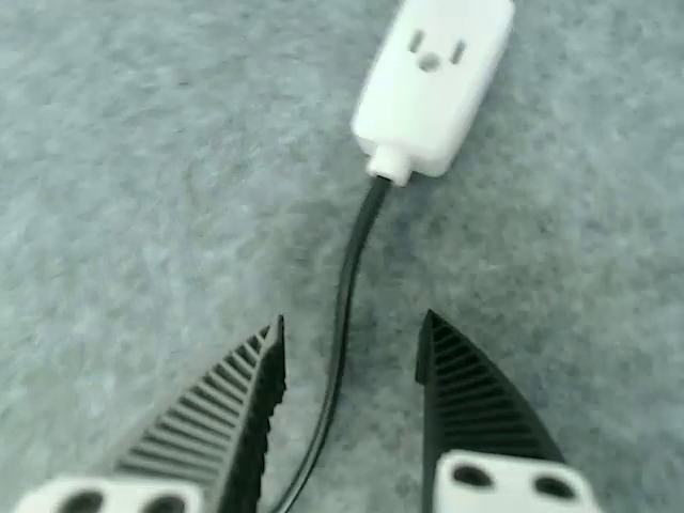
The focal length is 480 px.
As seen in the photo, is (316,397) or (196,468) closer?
(196,468)

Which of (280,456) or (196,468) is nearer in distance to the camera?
(196,468)

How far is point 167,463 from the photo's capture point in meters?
0.078

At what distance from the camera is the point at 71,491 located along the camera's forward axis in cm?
6.9

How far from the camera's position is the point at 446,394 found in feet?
0.313

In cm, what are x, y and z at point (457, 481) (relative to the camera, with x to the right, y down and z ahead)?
(1.9, 3.4, 7.3)

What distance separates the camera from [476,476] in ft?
0.244

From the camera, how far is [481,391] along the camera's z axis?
0.097 metres

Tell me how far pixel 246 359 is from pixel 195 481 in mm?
33

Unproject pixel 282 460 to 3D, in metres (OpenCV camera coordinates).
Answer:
(-0.016, 0.067, 0.158)

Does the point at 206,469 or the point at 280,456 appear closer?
the point at 206,469

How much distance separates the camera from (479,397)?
0.095 metres

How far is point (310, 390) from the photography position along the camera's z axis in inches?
6.20

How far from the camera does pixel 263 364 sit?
0.338ft

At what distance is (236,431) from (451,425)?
0.038 m
